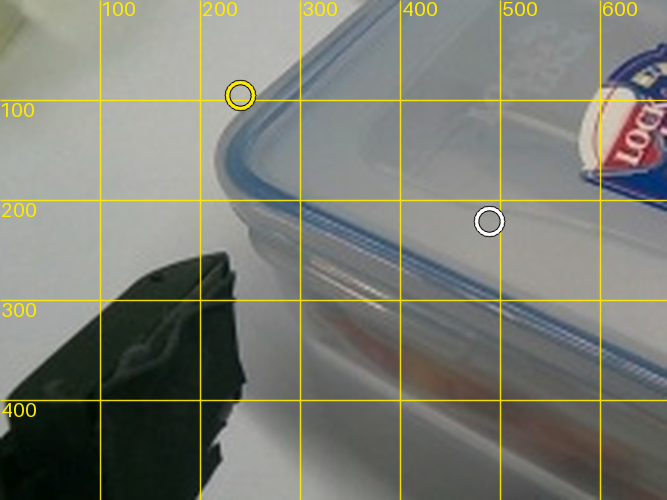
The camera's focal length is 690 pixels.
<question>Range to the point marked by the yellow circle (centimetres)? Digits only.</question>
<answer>27.1</answer>
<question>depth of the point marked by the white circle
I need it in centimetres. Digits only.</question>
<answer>17.9</answer>
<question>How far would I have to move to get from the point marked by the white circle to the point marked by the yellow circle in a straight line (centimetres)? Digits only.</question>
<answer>13.0</answer>
